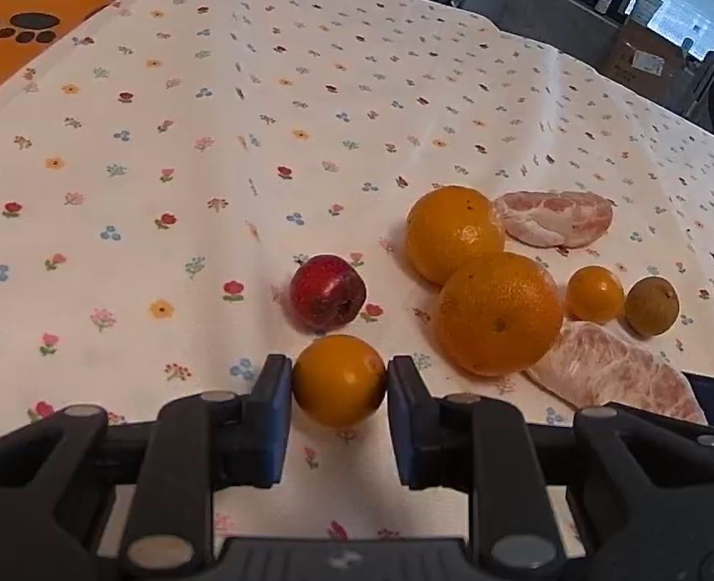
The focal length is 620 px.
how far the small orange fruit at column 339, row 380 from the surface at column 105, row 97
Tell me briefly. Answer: Approximately 7.2 inches.
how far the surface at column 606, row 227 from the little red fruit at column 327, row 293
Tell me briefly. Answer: Approximately 6.7 inches.
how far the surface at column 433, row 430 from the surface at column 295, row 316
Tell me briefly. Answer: Approximately 3.9 inches.
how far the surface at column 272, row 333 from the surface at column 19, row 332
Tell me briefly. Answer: Approximately 3.1 inches.
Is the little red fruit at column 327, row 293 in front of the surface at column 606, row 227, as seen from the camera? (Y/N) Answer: Y
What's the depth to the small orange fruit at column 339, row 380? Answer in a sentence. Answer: I'd say 5.8 inches.
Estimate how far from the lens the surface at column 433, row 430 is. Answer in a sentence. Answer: The surface at column 433, row 430 sits about 4.4 inches away.
